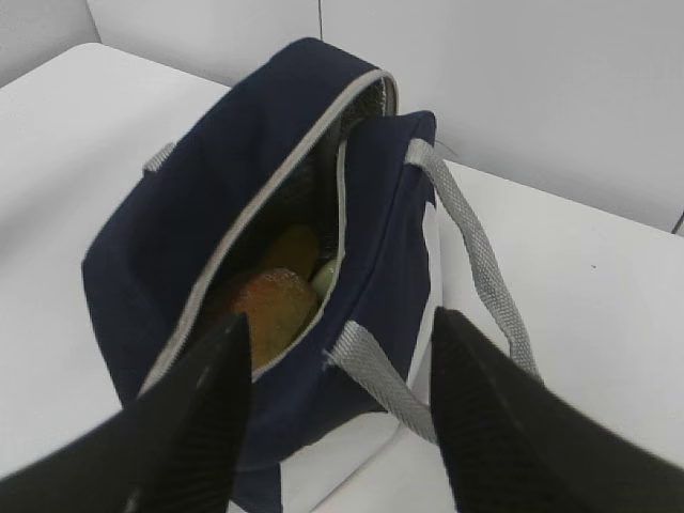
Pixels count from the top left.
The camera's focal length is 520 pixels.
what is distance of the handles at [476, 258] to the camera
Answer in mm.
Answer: The range from the camera to the handles at [476, 258] is 281mm.
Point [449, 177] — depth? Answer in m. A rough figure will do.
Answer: Along the camera's viewing axis, point [449, 177] is 0.27m out.
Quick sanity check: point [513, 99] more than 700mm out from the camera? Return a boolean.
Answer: False
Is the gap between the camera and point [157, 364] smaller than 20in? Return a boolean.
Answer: True
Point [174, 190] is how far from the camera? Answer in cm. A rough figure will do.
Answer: The distance between the lens and point [174, 190] is 26cm.
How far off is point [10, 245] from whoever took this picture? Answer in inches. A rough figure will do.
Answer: The range from the camera to point [10, 245] is 20in.
